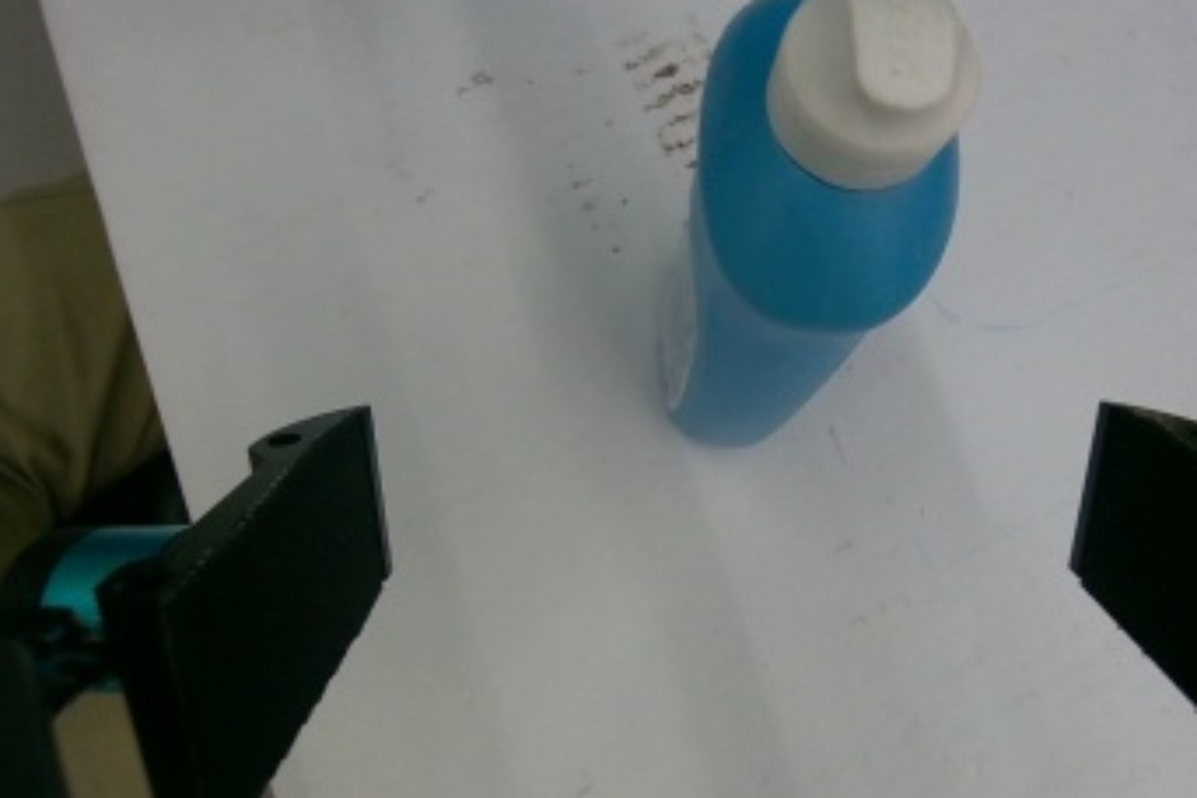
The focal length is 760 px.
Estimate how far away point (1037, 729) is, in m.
0.277
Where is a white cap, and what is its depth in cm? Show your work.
Pixel: (876, 75)
Endpoints: (778, 52), (963, 114)
Size in the image = √((963 − 778)² + (114 − 52)²) = 195 px
Actual size ≈ 3.0 cm
Distance from the camera = focal length × actual size / size in the image = 760 × 3.0 / 195 = 11.7 cm
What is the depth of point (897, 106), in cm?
11.0
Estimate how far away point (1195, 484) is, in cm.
7.8
